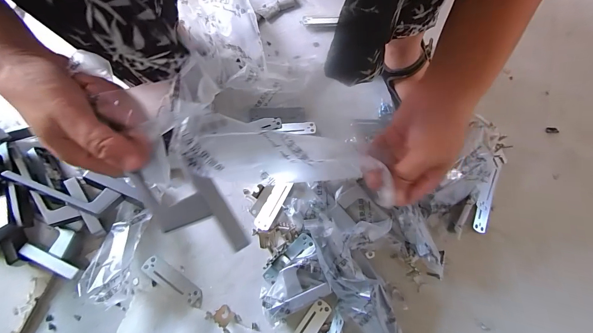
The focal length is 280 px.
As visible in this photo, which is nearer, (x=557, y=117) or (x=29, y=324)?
(x=29, y=324)

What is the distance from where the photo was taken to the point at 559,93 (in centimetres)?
48.2

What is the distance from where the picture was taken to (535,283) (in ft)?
1.323

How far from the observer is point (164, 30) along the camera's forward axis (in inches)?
9.74

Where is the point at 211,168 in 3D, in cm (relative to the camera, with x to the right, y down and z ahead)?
(-7.3, 0.2, 24.1)

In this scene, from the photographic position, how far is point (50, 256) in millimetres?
405

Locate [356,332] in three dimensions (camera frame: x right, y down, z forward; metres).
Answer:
(0.089, 0.244, 0.400)

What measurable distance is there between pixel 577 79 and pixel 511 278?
387 millimetres

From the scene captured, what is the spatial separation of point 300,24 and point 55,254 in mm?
544

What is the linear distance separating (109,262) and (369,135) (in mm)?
430

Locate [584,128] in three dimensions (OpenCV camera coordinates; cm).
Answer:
(48.8, -6.4, 45.3)

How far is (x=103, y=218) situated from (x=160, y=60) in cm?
29.7

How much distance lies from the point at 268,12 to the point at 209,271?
47.0 cm

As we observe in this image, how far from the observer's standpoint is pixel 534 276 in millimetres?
406

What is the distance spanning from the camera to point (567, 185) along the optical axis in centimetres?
43.9

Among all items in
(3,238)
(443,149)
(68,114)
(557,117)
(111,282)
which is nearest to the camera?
(68,114)

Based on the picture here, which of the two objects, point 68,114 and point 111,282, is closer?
point 68,114

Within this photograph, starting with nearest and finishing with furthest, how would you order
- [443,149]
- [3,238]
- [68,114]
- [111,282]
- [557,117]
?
[68,114] → [443,149] → [111,282] → [3,238] → [557,117]

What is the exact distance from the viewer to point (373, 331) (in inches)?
14.26

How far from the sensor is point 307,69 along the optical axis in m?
0.498

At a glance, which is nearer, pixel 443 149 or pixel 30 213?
pixel 443 149

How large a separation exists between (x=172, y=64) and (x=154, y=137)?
74 mm

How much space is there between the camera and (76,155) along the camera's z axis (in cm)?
22.6
